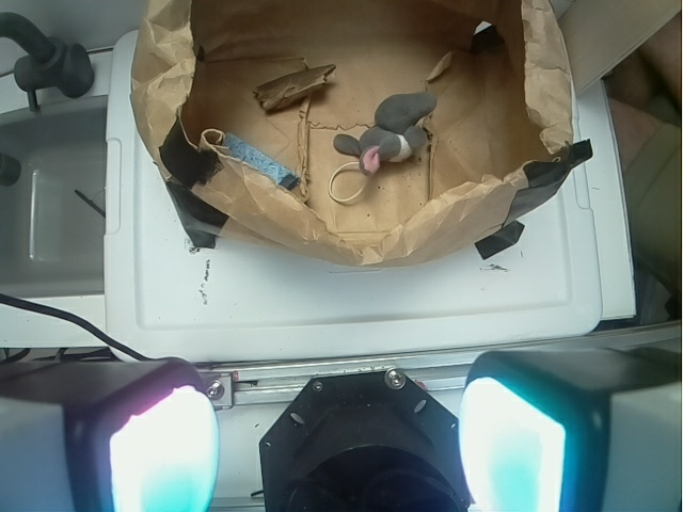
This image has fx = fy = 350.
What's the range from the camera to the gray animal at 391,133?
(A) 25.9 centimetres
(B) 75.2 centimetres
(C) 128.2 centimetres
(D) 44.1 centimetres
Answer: A
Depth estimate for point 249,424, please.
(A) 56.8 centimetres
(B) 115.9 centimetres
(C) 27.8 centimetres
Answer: C
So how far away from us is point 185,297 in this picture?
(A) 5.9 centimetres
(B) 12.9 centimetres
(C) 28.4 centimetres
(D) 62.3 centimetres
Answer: C
